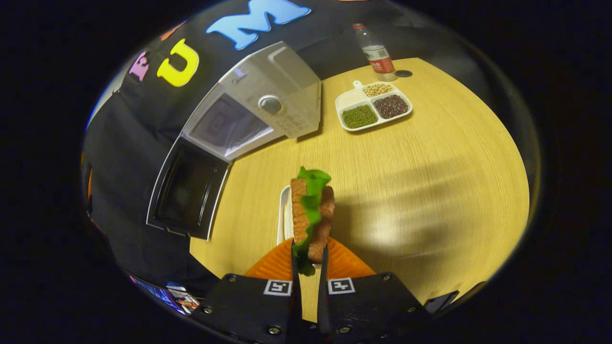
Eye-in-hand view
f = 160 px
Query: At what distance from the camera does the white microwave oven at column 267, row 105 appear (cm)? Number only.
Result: 25.3
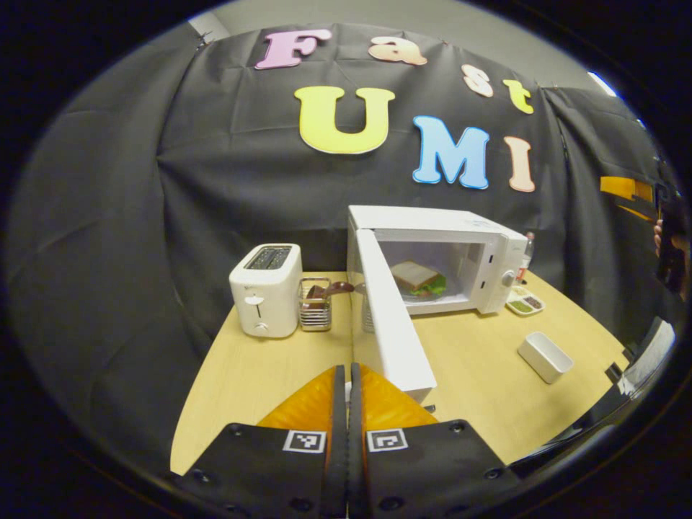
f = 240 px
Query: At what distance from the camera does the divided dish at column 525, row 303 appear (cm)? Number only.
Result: 59.5
